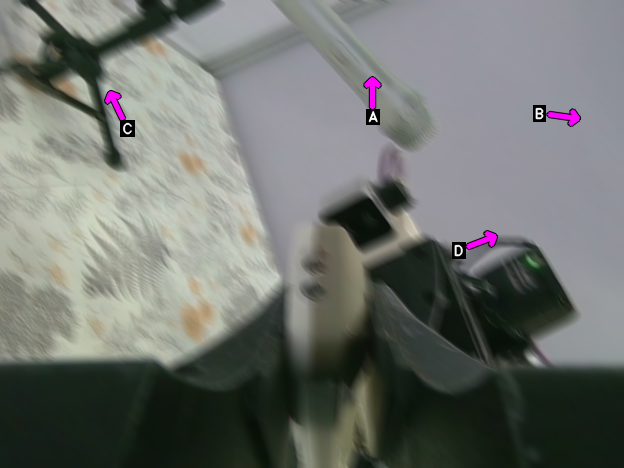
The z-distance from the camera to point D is 81.4 centimeters.
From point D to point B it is 27.4 centimeters.
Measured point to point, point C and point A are 35.4 centimeters apart.
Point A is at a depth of 36.9 centimeters.
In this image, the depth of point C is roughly 54.4 centimeters.
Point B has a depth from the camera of 76.6 centimeters.
